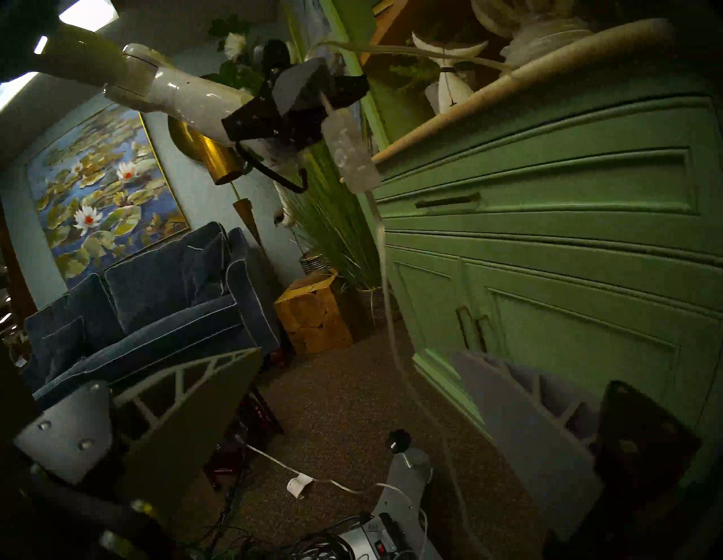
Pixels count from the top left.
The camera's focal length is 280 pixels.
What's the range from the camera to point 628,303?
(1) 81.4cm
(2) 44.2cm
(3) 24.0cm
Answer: (3) 24.0cm
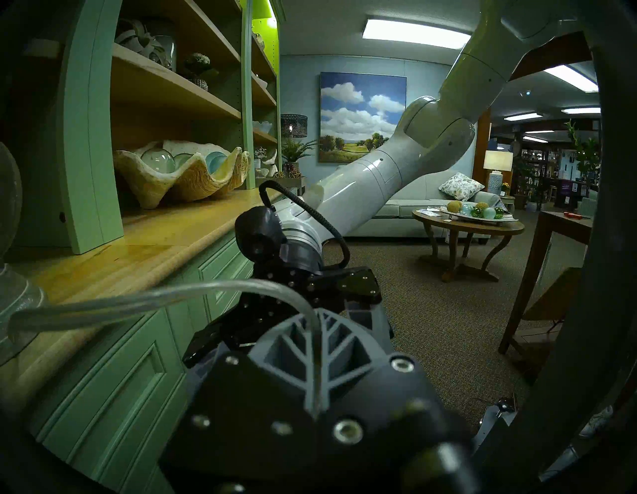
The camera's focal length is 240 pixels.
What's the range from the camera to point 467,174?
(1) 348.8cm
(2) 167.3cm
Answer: (1) 348.8cm
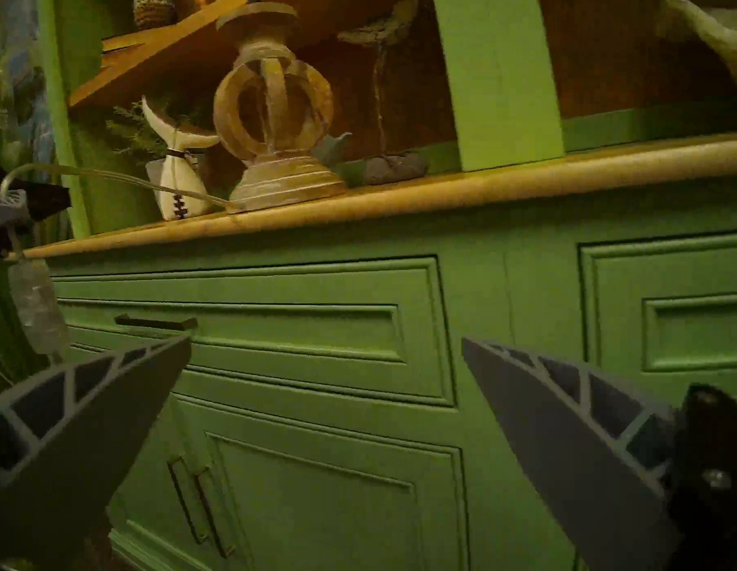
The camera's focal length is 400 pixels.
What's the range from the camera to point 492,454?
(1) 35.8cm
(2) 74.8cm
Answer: (1) 35.8cm
